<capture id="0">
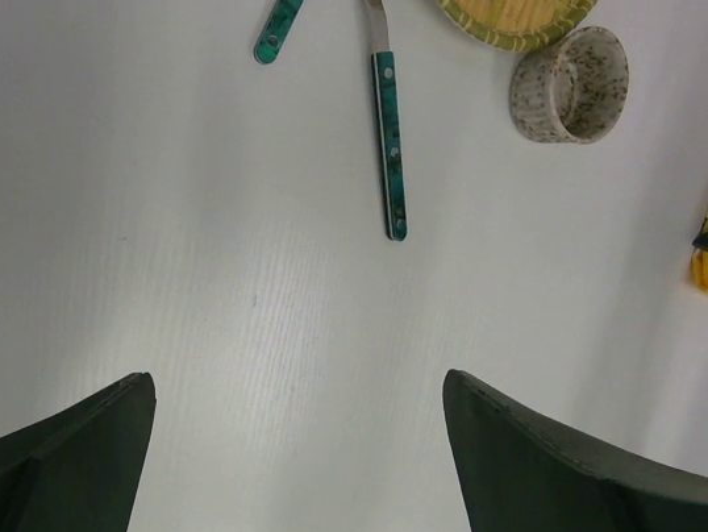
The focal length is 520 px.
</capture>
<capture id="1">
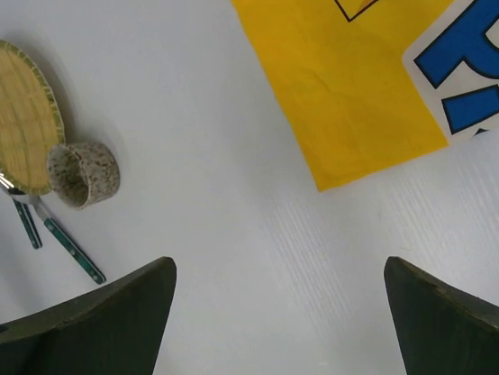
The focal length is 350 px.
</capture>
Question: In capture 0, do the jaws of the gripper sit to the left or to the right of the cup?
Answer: Left.

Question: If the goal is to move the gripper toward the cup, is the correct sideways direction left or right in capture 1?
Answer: Left.

